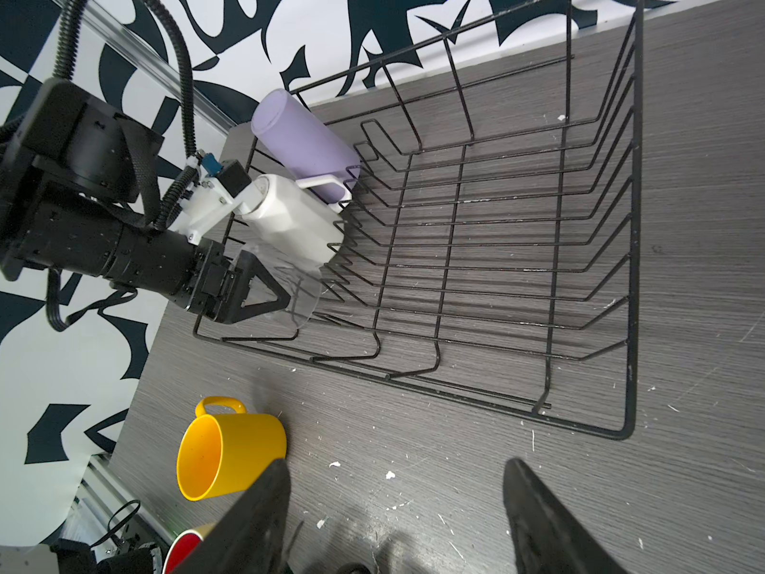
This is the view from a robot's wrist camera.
If a rail moved the gripper sideways until it reached the lilac tumbler, would it carry the gripper right or left in the camera image? Answer in JSON.
=> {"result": "left"}
If this photo were rotated a quarter turn clockwise, which part would the yellow mug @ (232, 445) end up in, top or bottom? Answer in JSON.
=> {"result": "top"}
